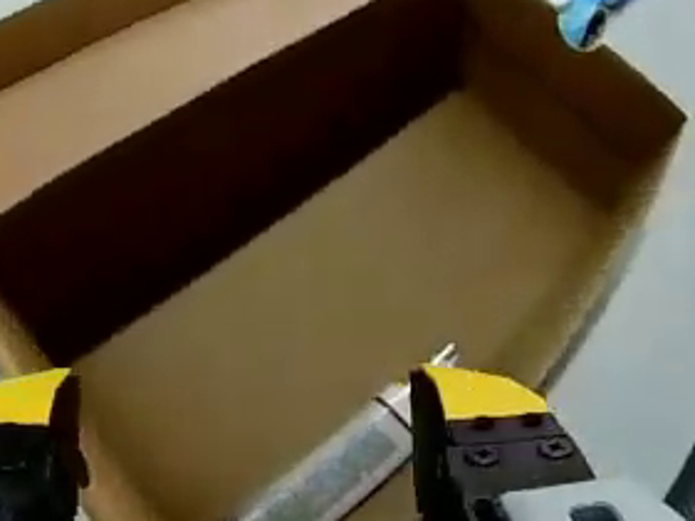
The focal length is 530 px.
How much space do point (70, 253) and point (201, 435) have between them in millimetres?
95

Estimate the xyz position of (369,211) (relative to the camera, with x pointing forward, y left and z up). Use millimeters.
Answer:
(272, -12, 26)

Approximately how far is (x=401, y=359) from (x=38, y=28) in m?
0.27

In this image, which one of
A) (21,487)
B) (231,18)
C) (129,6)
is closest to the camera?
(21,487)

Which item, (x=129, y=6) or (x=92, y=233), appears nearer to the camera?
(x=92, y=233)

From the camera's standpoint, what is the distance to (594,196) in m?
0.30

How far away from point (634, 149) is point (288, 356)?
0.21 metres

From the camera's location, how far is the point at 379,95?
0.28 meters

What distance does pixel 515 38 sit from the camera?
26.4 centimetres

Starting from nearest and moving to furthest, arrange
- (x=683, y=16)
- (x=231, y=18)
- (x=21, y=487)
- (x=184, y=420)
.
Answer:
(x=21, y=487)
(x=184, y=420)
(x=231, y=18)
(x=683, y=16)

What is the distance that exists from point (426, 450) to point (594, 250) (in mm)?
193

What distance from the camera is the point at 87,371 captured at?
0.694 ft

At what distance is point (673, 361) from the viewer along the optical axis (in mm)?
268

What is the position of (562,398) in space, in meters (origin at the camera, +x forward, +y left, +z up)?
(0.250, -0.113, -0.076)

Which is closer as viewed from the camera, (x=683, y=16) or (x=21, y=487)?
(x=21, y=487)

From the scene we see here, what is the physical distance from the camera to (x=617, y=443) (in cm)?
24.4

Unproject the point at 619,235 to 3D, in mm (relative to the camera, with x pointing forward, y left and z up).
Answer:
(219, -126, 5)

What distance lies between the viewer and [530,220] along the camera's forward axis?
0.29 metres

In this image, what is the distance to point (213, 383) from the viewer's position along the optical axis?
0.731 ft

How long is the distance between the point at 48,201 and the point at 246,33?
12.0 cm

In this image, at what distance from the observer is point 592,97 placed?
25.5 cm

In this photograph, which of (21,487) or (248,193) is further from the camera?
(248,193)

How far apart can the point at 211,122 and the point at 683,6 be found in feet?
1.82
